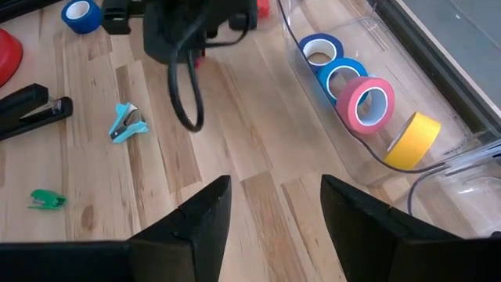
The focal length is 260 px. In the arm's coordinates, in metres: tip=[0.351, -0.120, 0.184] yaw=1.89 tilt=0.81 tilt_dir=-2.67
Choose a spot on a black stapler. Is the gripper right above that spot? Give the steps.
Black stapler: at (30, 110)
Spot straight below the gripper: (291, 232)
Error right in the picture ≈ -0.356 m
Error up in the picture ≈ 0.162 m
Picture right, in the arm's axes = (cos(yaw), sin(yaw)) = (cos(1.89), sin(1.89)) = (-0.314, 0.949)
Picture up, in the arm's axes = (-sin(yaw), cos(yaw)) = (-0.949, -0.314)
Move = error right × picture right + error up × picture up = -0.356 × (-0.314, 0.949) + 0.162 × (-0.949, -0.314) = (-0.042, -0.389) m
Goal = tip + move = (0.351, -0.120) + (-0.042, -0.389) = (0.309, -0.509) m
Length of the move = √((-0.042)² + (-0.389)²) = 0.391 m
Lined up (within 0.02 m)? 0.391 ≥ 0.02, so no
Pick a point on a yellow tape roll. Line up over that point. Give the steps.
Yellow tape roll: at (418, 133)
Spot straight below the gripper: (291, 232)
Error right in the picture ≈ 0.126 m
Error up in the picture ≈ 0.081 m
Picture right, in the arm's axes = (cos(yaw), sin(yaw)) = (cos(1.89), sin(1.89)) = (-0.314, 0.949)
Picture up, in the arm's axes = (-sin(yaw), cos(yaw)) = (-0.949, -0.314)
Move = error right × picture right + error up × picture up = 0.126 × (-0.314, 0.949) + 0.081 × (-0.949, -0.314) = (-0.116, 0.094) m
Goal = tip + move = (0.351, -0.120) + (-0.116, 0.094) = (0.235, -0.026) m
Length of the move = √((-0.116)² + 0.094²) = 0.149 m
Lined up before moving (within 0.02 m)? 0.149 ≥ 0.02, so no
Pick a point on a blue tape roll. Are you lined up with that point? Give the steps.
Blue tape roll: at (322, 43)
Spot straight below the gripper: (291, 232)
Error right in the picture ≈ 0.056 m
Error up in the picture ≈ 0.235 m
Picture right, in the arm's axes = (cos(yaw), sin(yaw)) = (cos(1.89), sin(1.89)) = (-0.314, 0.949)
Picture up, in the arm's axes = (-sin(yaw), cos(yaw)) = (-0.949, -0.314)
Move = error right × picture right + error up × picture up = 0.056 × (-0.314, 0.949) + 0.235 × (-0.949, -0.314) = (-0.241, -0.021) m
Goal = tip + move = (0.351, -0.120) + (-0.241, -0.021) = (0.110, -0.141) m
Length of the move = √((-0.241)² + (-0.021)²) = 0.242 m
Lined up (within 0.02 m)? 0.242 ≥ 0.02, so no
